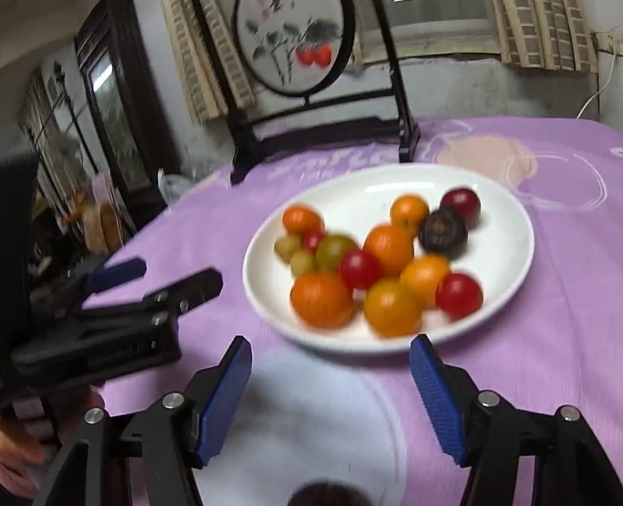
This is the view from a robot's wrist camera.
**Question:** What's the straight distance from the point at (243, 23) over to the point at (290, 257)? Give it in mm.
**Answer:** Approximately 515 mm.

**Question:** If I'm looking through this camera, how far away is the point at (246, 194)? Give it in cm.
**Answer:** 49.0 cm from the camera.

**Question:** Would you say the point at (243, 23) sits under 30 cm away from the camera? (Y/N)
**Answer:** N

